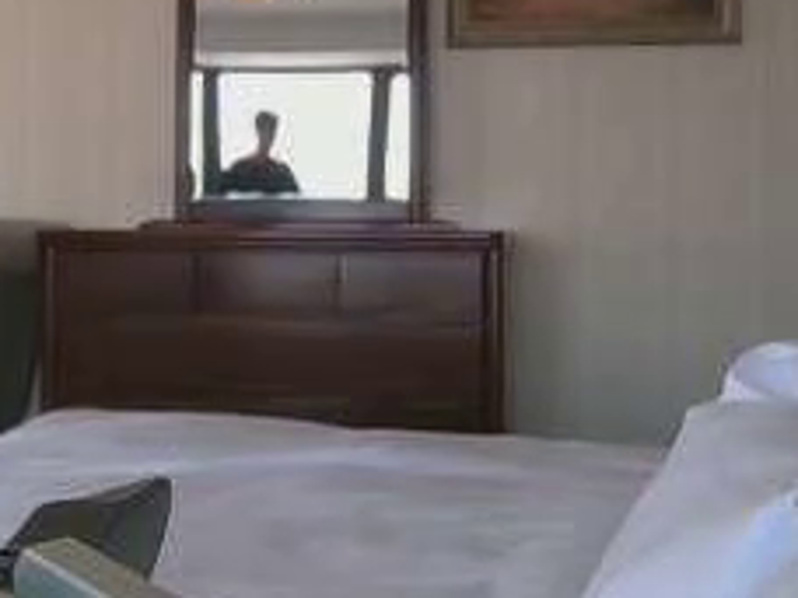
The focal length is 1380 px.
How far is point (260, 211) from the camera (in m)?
3.81
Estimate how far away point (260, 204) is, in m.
3.82
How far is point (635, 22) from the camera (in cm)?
374.2
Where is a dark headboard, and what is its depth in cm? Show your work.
Position in the image: (372, 326)
Edges: (43, 328), (502, 328)
Size in pixels = 502 - 43 = 459 px
True size ~ 113.1 cm
Depth = focal length * true size / size in pixels = 1380 * 113.1 / 459 = 340.0 cm
